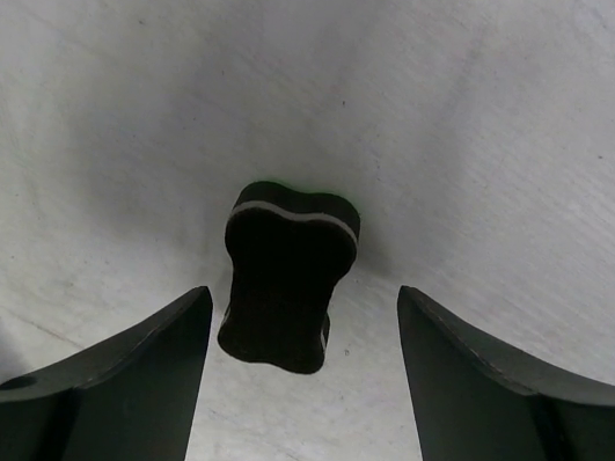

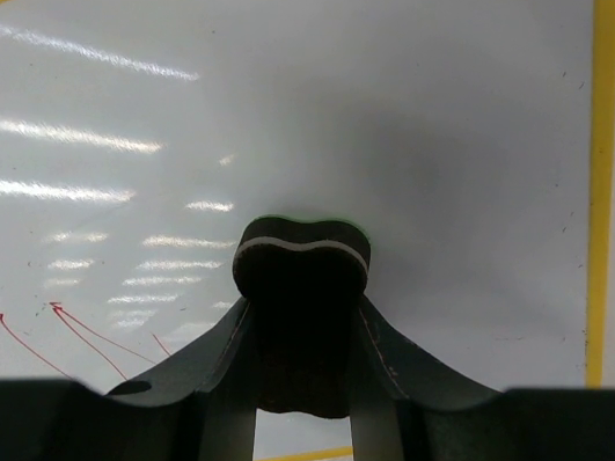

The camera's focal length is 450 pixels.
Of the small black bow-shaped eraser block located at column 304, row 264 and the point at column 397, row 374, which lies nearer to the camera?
the point at column 397, row 374

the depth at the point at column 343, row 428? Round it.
22 cm

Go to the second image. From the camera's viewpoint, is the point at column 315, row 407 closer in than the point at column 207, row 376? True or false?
false

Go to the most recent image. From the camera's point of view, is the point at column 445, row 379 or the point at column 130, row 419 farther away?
the point at column 445, row 379

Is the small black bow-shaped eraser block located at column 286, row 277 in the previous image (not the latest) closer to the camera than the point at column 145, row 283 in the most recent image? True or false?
true

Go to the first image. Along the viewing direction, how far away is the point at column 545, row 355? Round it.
17 cm

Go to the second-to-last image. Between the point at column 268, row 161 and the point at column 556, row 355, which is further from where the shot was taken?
the point at column 556, row 355

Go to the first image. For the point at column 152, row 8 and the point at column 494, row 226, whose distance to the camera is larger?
the point at column 494, row 226

